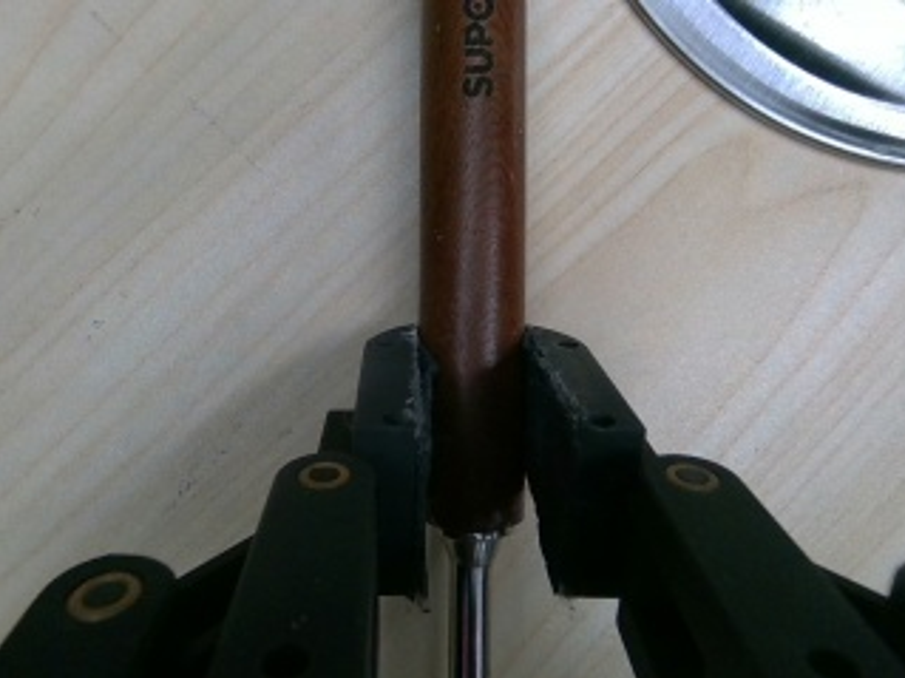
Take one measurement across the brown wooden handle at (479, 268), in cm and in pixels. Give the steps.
Actual span ≈ 1.5 cm
Opposite edges: (424, 268), (523, 268)
Span in pixels = 523 - 424 = 99 px
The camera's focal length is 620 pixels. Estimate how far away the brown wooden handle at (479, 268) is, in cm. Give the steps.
Distance from the camera = focal length * actual span / span in pixels = 620 * 1.5 / 99 = 9.4 cm
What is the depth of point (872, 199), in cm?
11.7
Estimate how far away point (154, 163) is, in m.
0.118
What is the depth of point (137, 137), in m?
0.118
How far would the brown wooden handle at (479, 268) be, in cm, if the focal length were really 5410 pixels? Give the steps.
Distance from the camera = focal length * actual span / span in pixels = 5410 * 1.5 / 99 = 82.0 cm
